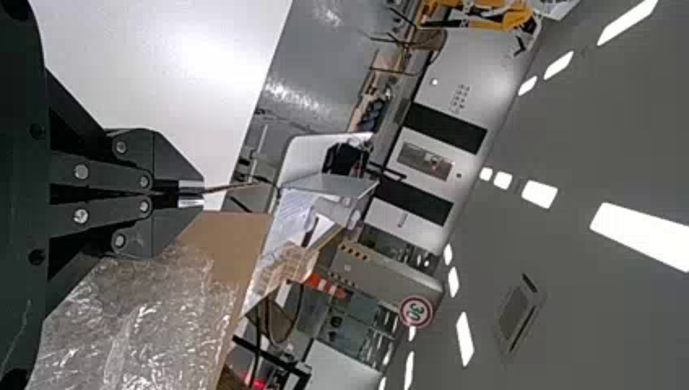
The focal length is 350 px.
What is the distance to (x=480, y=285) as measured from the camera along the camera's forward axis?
5762mm

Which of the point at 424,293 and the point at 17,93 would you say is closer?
the point at 17,93

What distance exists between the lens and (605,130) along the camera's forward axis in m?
3.886

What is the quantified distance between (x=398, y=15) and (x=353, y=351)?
8.675 metres

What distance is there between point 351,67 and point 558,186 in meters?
3.053

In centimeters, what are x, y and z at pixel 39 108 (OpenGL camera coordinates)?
(-8.9, 2.5, -10.2)

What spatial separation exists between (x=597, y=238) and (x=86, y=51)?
380.6cm

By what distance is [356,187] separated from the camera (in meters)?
1.103

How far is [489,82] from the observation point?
9758 millimetres

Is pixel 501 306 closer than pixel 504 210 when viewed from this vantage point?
Yes

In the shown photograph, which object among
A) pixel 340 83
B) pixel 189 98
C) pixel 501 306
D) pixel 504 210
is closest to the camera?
pixel 189 98

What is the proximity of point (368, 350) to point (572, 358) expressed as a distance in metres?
7.879

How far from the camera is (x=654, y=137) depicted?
298.7 centimetres

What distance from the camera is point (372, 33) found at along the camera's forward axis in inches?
150.99

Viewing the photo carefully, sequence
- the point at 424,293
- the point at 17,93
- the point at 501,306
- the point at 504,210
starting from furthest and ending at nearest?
1. the point at 424,293
2. the point at 504,210
3. the point at 501,306
4. the point at 17,93

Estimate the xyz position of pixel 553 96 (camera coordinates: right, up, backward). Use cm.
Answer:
(383.6, 179.1, -642.7)

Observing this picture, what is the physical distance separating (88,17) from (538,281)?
442.2 centimetres

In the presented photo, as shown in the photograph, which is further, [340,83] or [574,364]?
[340,83]

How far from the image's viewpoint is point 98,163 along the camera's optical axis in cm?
12.5

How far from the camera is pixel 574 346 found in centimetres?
275.3

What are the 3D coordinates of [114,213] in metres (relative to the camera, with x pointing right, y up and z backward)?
(-0.089, -0.008, -0.135)

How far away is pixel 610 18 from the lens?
525.5 centimetres

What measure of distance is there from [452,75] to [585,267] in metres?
8.047
